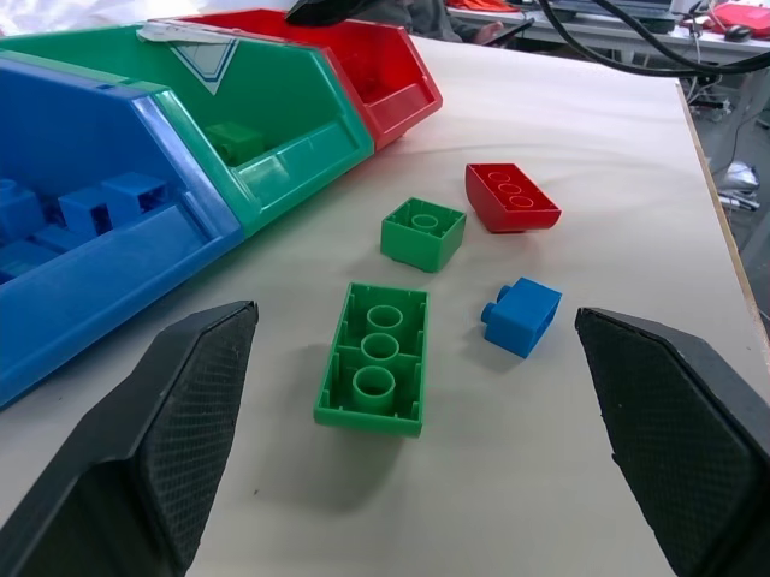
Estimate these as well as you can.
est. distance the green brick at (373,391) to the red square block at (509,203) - 6 inches
